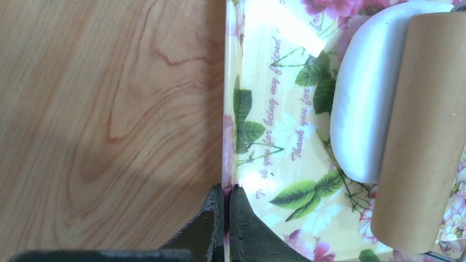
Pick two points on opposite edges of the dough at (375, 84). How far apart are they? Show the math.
Physical size ≈ 8.0 cm
Opposite edges: (339, 166), (412, 1)
Size in pixels = √((412 − 339)² + (166 − 1)²) = 180 px
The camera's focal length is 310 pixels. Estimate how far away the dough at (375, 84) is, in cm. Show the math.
Distance from the camera = focal length × physical size ÷ size in pixels = 310 × 8.0 ÷ 180 = 13.8 cm
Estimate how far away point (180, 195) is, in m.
0.148
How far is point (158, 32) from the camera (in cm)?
12.4
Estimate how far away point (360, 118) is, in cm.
14.2
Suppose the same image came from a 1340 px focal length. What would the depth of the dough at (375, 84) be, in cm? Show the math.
Distance from the camera = focal length × physical size ÷ size in pixels = 1340 × 8.0 ÷ 180 = 59.6 cm
